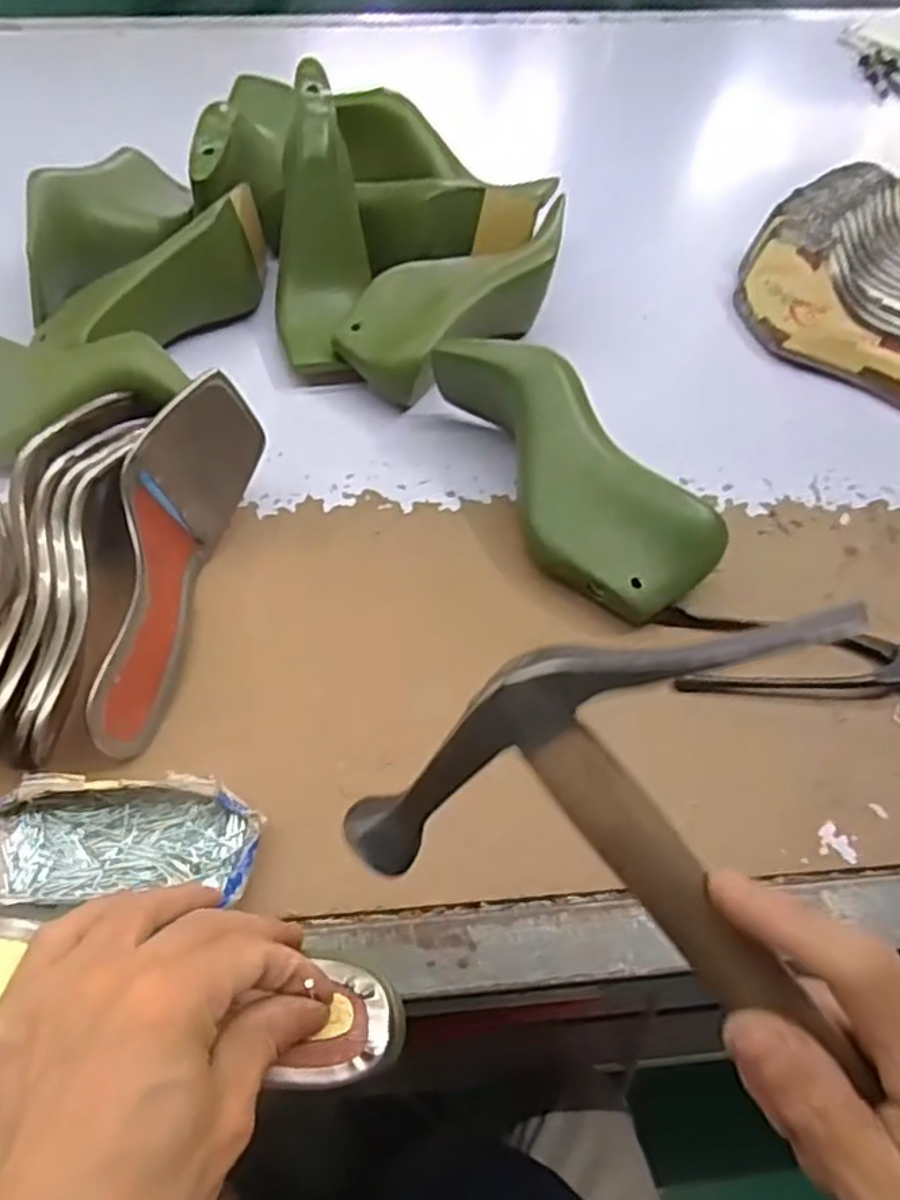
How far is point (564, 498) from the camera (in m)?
0.47
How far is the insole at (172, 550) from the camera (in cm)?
45.0
